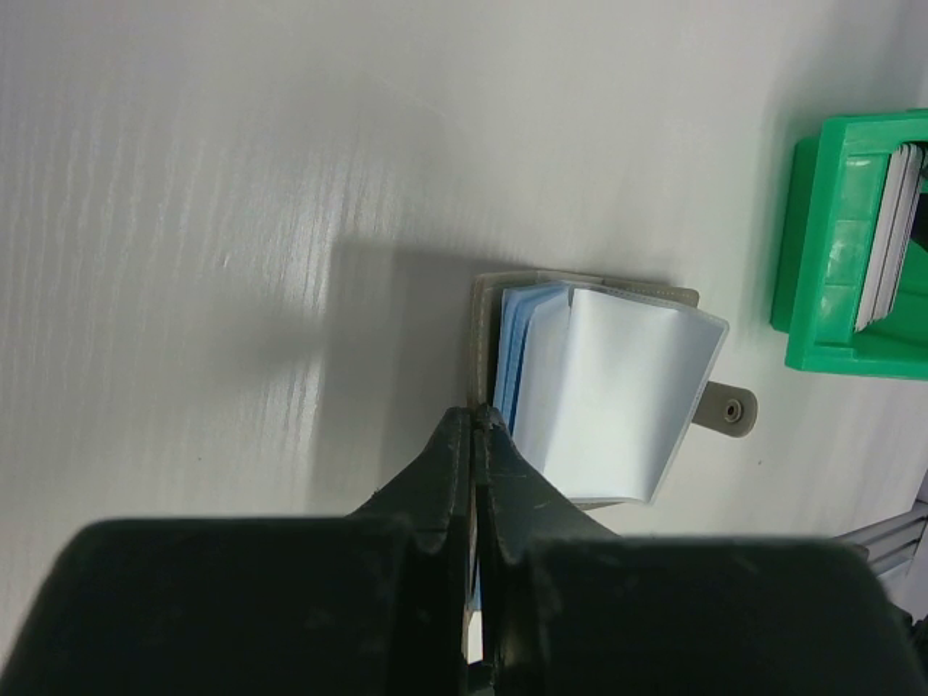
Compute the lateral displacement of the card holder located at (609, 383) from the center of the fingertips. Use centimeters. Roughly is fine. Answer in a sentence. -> Measured left/right from the fingertips, the card holder located at (609, 383) sits 5 centimeters right.
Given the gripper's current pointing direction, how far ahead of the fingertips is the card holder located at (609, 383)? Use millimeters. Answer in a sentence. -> Depth-wise, along the approach, the card holder located at (609, 383) lies in front of the fingers by 38 millimeters.
